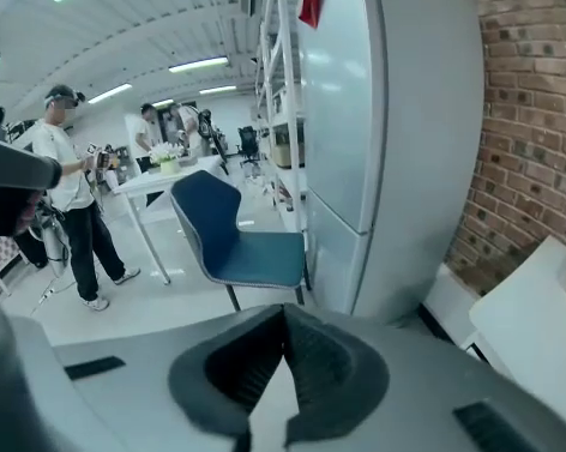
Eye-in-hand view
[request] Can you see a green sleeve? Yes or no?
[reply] No
